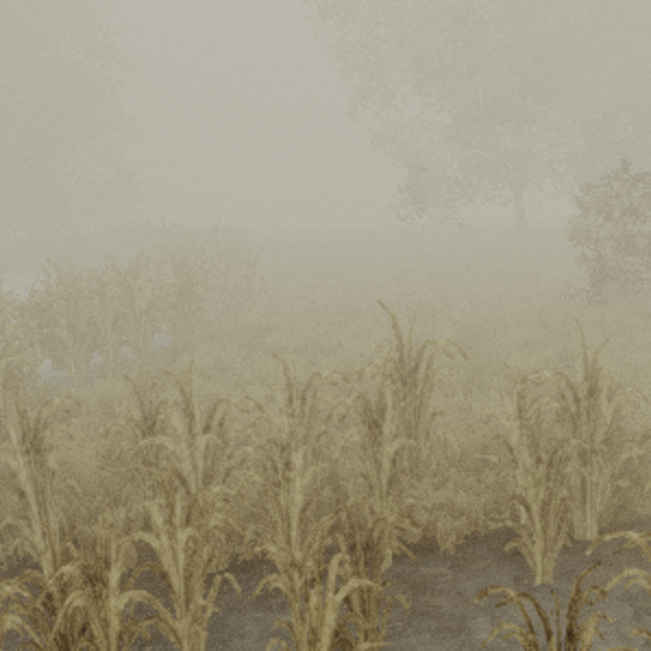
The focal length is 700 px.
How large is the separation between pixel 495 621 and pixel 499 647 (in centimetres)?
28

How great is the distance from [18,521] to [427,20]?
25210 mm

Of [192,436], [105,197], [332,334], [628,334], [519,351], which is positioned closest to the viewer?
[192,436]

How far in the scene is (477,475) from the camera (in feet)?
23.0

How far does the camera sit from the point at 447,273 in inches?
738

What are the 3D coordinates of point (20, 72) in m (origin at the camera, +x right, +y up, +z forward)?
(-12.63, 10.73, 30.30)

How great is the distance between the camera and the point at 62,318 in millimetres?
12305

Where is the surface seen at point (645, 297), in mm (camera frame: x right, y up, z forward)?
(6672, 599, 13779)

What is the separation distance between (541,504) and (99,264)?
2621 cm

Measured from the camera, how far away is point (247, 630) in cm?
548

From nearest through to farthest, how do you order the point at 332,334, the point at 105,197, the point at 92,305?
the point at 92,305 < the point at 332,334 < the point at 105,197

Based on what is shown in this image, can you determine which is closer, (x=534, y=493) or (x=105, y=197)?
(x=534, y=493)

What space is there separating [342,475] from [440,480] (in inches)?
38.8

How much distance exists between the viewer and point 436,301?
15.8m

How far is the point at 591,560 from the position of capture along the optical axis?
5792mm

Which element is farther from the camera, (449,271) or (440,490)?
(449,271)

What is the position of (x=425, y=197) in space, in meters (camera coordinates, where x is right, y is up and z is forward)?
(3.75, 4.76, 25.02)

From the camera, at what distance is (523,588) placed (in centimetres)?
554

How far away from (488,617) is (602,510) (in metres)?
1.68

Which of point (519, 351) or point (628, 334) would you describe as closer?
point (519, 351)

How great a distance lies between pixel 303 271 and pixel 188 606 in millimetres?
16880
